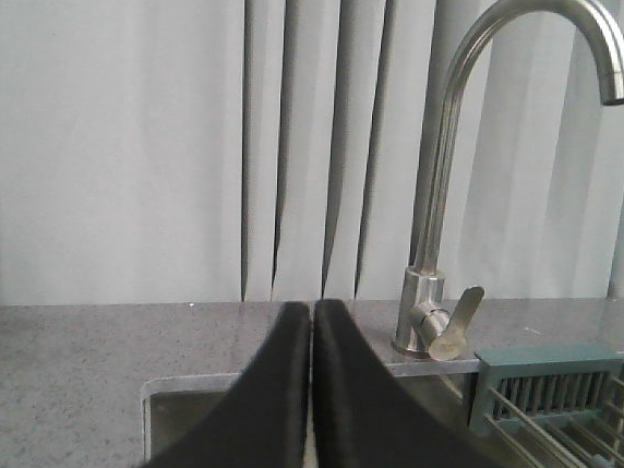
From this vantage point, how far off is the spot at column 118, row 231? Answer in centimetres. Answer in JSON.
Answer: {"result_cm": 62.6}
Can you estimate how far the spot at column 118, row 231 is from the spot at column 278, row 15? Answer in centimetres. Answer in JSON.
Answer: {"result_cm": 31.0}
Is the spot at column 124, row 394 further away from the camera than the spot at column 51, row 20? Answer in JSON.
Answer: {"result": false}
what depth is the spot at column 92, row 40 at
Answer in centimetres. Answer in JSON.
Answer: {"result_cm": 56.9}
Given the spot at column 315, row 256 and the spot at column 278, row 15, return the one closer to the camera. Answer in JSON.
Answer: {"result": "spot at column 278, row 15"}
